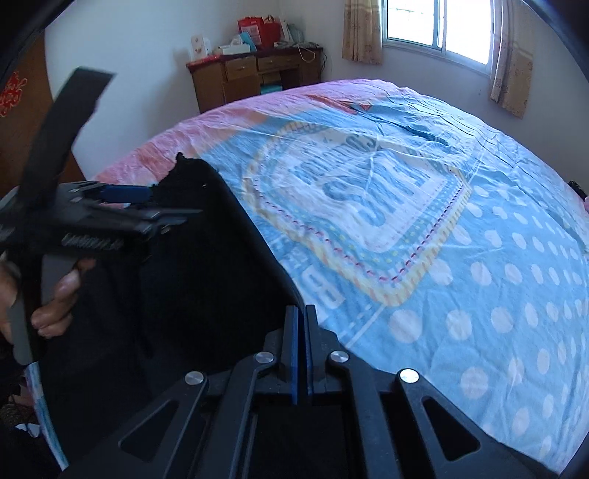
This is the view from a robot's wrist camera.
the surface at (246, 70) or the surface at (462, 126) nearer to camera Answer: I'd say the surface at (462, 126).
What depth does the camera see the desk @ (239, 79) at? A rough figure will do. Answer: 131 cm or so.
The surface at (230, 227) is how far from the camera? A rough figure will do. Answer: I'd estimate 22 cm.
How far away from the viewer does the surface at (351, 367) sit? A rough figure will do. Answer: Its depth is about 7 cm.
